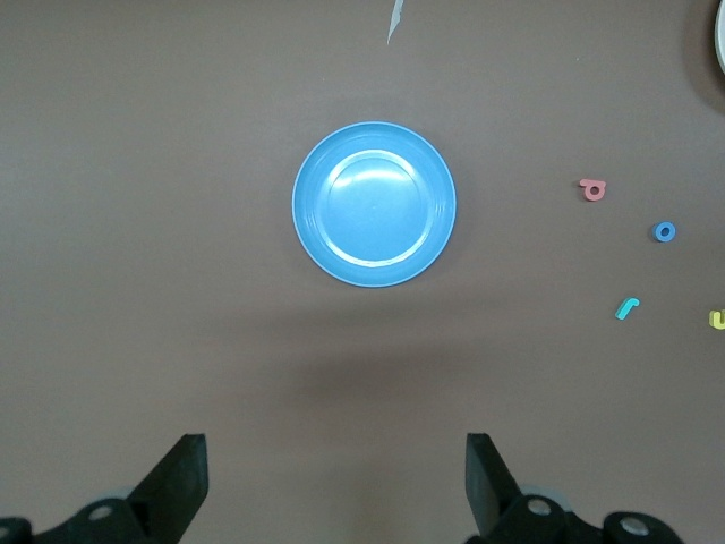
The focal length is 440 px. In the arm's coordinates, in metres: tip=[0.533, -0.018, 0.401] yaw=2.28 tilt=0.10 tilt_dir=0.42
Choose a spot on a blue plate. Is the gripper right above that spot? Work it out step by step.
Blue plate: at (374, 195)
Going straight down, the gripper lands at: (366, 268)
Error right in the picture ≈ 0.010 m
Error up in the picture ≈ 0.090 m
Picture right, in the arm's axes = (cos(yaw), sin(yaw)) = (cos(2.28), sin(2.28)) = (-0.651, 0.759)
Picture up, in the arm's axes = (-sin(yaw), cos(yaw)) = (-0.759, -0.651)
Move = error right × picture right + error up × picture up = 0.010 × (-0.651, 0.759) + 0.090 × (-0.759, -0.651) = (-0.075, -0.051) m
Goal = tip + move = (0.533, -0.018) + (-0.075, -0.051) = (0.458, -0.069) m
Length of the move = √((-0.075)² + (-0.051)²) = 0.091 m
Lined up (within 0.02 m)? 0.091 ≥ 0.02, so no
